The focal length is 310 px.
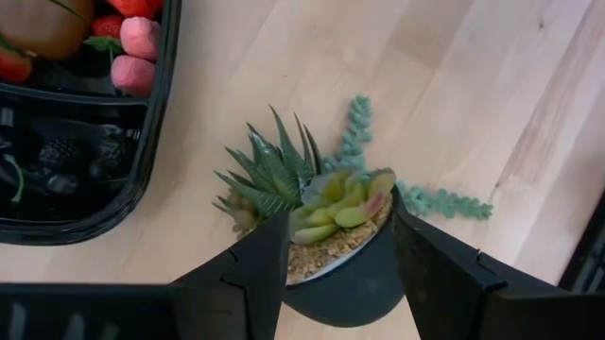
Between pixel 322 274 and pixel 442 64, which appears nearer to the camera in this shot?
pixel 322 274

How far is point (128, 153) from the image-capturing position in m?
0.208

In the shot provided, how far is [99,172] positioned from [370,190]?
0.182 metres

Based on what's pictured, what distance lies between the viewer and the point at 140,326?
1.42 inches

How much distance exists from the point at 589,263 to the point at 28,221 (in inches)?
16.86

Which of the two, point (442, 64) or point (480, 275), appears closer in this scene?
point (480, 275)

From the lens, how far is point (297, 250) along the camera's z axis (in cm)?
15.9

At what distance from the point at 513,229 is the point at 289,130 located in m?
0.210

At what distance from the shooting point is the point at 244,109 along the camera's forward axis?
0.244m

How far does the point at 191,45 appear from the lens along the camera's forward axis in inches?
9.51

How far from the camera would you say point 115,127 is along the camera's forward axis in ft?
0.699

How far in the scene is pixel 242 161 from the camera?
23.5cm

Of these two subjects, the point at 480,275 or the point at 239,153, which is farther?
the point at 239,153

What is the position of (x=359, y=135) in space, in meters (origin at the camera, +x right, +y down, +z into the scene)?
(0.044, -0.031, 0.250)

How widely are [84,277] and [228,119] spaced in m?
0.160

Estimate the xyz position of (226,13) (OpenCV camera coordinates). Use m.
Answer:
(-0.064, -0.129, 0.246)

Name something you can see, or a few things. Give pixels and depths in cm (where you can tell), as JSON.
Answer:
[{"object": "pale green trailing strand", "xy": [440, 200]}, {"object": "dark potted plant", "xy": [330, 222], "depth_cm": 15.8}]

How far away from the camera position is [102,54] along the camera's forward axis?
216 millimetres
